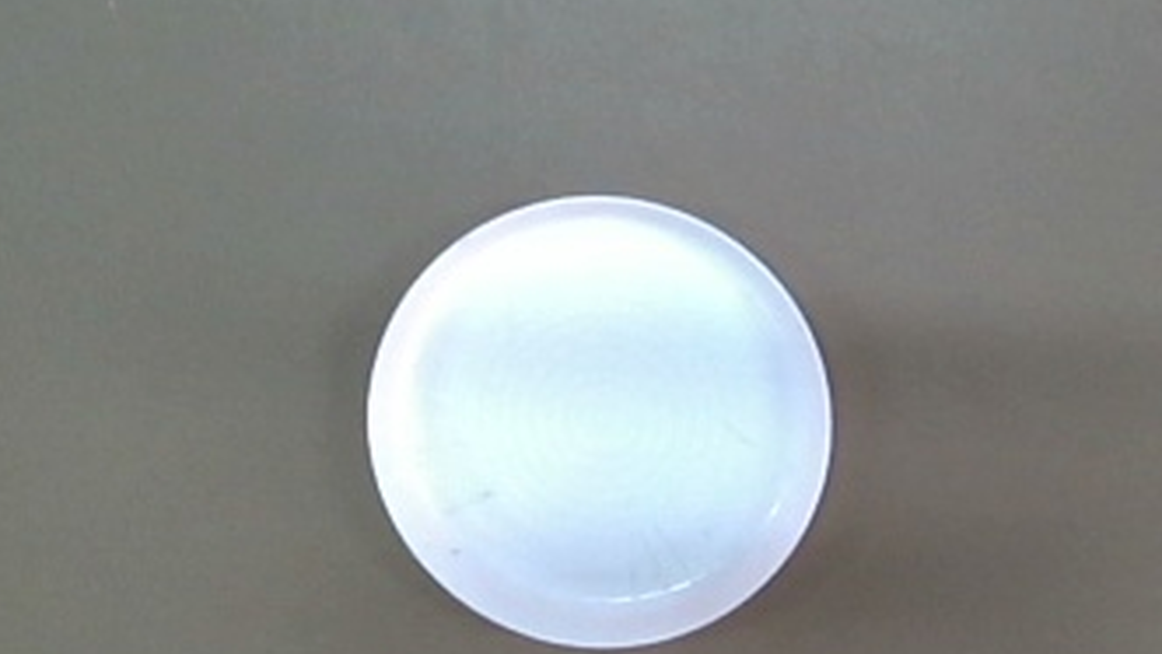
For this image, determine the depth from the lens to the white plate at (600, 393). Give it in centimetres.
55.4 centimetres

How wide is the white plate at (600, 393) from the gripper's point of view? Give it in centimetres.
18.6 centimetres

